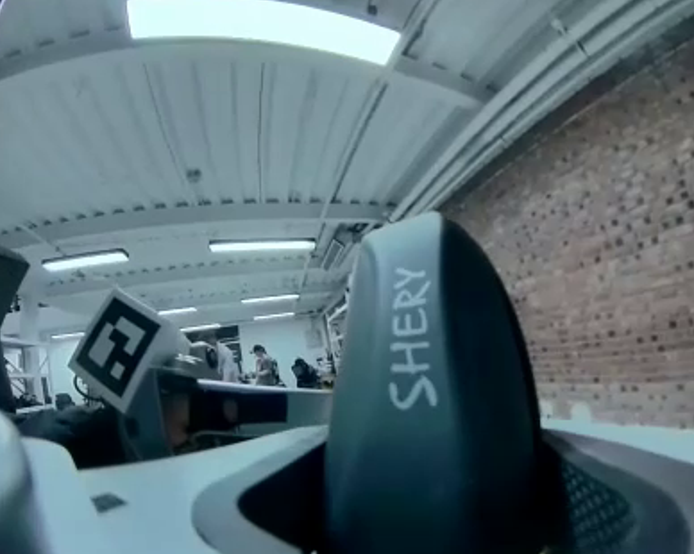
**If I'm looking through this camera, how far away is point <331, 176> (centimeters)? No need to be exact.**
Roughly 274 cm.

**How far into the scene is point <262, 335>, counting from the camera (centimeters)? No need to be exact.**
Roughly 526 cm.

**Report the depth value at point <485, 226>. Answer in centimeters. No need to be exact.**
Roughly 209 cm.

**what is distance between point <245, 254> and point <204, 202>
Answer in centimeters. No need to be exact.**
Roughly 149 cm.

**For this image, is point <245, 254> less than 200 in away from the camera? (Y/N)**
Y.

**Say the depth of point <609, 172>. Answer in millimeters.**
Roughly 1027 mm.

